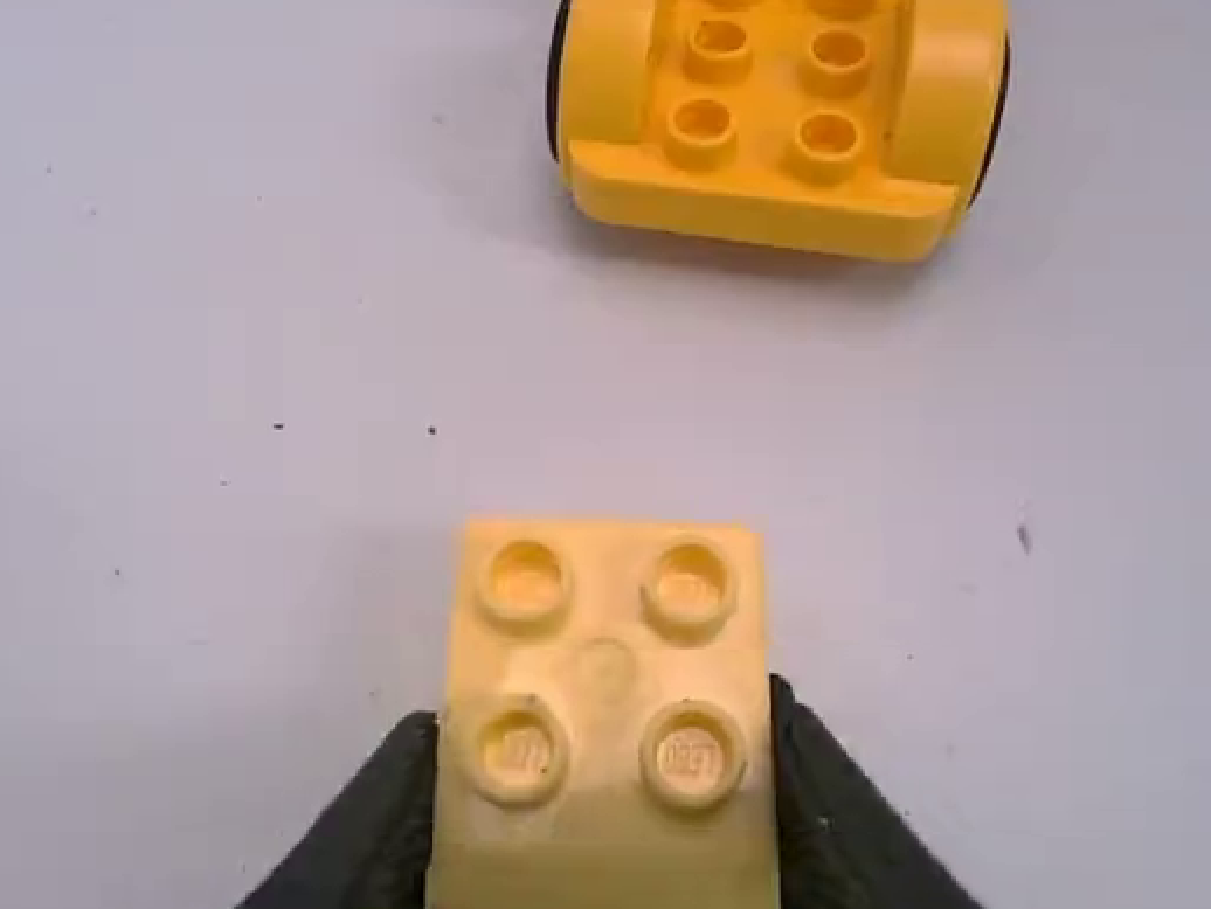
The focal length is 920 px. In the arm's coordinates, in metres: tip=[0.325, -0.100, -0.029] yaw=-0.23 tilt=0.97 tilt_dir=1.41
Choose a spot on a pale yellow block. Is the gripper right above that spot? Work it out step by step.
Pale yellow block: pixel (606, 748)
Going straight down, the gripper lands at: (606, 760)
Error right in the image ≈ 0.001 m
Error up in the image ≈ -0.001 m
Image right, in the arm's axes = (cos(yaw), sin(yaw)) = (cos(-0.23), sin(-0.23)) = (0.974, -0.228)
Image up, in the arm's axes = (-sin(yaw), cos(yaw)) = (0.228, 0.974)
Move = error right × image right + error up × image up = 0.001 × (0.974, -0.228) + (-0.001) × (0.228, 0.974) = (0.001, -0.001) m
Goal = tip + move = (0.325, -0.100) + (0.001, -0.001) = (0.326, -0.101) m
Length of the move = √(0.001² + (-0.001)²) = 0.001 m
Lined up (within 0.02 m)? 0.001 < 0.02, so yes
